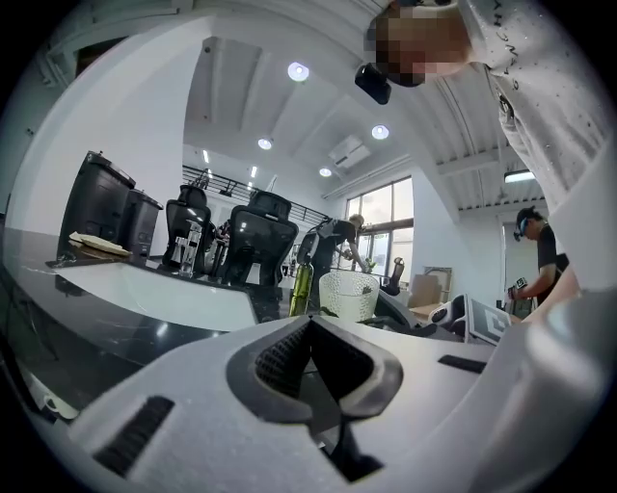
For the log: distance between the surface at (361,282) and the surface at (353,232)?
50.7 in
Is the surface at (353,232) at less than 30 in from the camera? (Y/N)
N
How far is the surface at (361,282) from me, looking through this camera?
7.5 in
